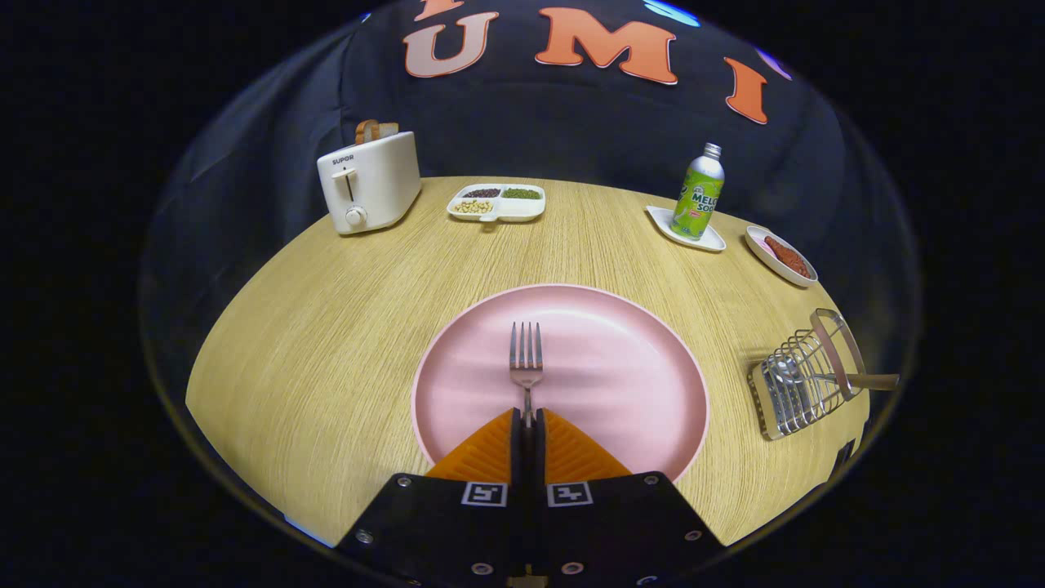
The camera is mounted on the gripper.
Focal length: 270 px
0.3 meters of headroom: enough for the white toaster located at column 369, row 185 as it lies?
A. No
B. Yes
B. Yes

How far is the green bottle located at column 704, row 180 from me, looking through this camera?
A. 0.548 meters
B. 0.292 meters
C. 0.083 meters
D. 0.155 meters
B. 0.292 meters

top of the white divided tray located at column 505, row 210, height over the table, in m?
0.018 meters

